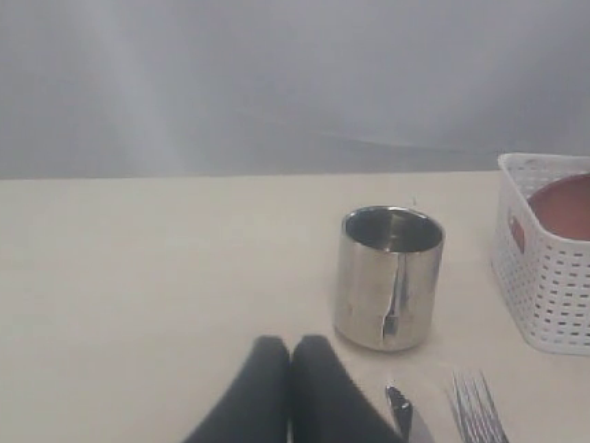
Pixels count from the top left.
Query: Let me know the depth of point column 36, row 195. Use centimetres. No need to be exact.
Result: 66
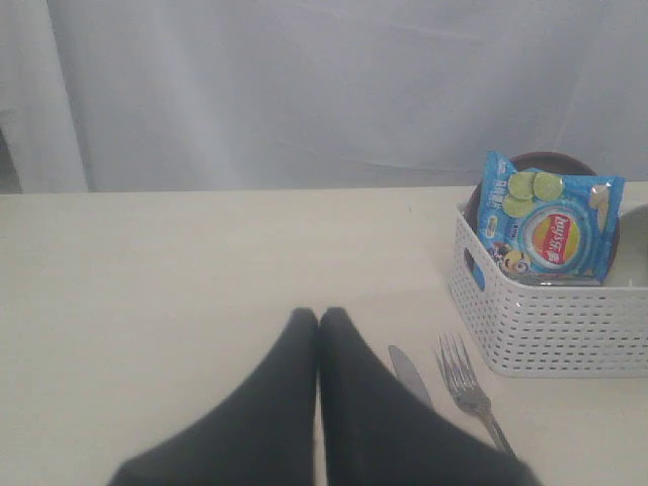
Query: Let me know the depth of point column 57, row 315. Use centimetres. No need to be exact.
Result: 45
